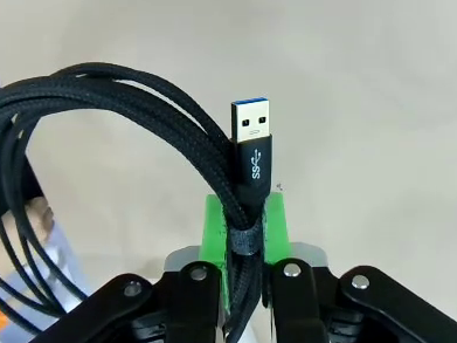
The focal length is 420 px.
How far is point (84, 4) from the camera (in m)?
0.373
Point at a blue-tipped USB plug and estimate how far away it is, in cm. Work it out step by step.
Location: (251, 136)
Edges: (235, 158), (271, 156)
Apparent size = √((271 − 235)² + (158 − 156)²) = 36 px
Physical size ≈ 1.2 cm
Depth = focal length × physical size / apparent size = 420 × 1.2 / 36 = 14.0 cm
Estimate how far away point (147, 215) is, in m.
0.446
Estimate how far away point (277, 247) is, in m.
0.118
